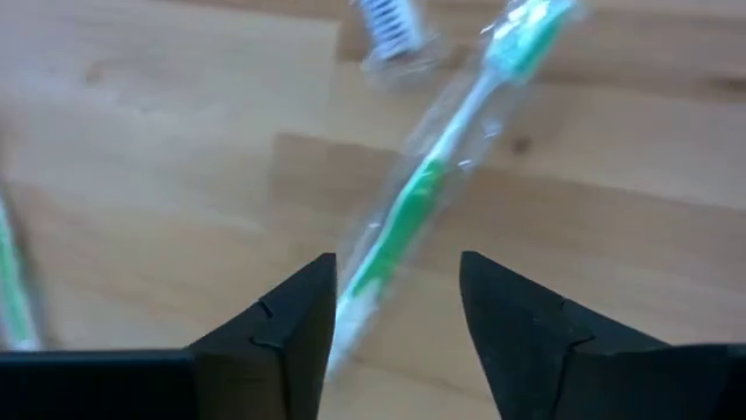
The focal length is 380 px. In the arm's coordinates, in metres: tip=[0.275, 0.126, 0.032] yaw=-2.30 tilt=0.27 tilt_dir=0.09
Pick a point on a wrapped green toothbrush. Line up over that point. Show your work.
Wrapped green toothbrush: at (407, 222)
Going straight down, the gripper lands at: (418, 236)
Error right in the image ~ -0.004 m
Error up in the image ~ 0.006 m
Image right, in the arm's axes = (cos(yaw), sin(yaw)) = (cos(-2.30), sin(-2.30)) = (-0.666, -0.746)
Image up, in the arm's axes = (-sin(yaw), cos(yaw)) = (0.746, -0.666)
Move = error right * image right + error up * image up = -0.004 * (-0.666, -0.746) + 0.006 * (0.746, -0.666) = (0.007, -0.001) m
Target = tip + move = (0.275, 0.126) + (0.007, -0.001) = (0.282, 0.125) m
Distance to move = sqrt(0.007**2 + (-0.001)**2) = 0.007 m
Lined up before moving (within 0.02 m)? 0.007 < 0.02, so yes
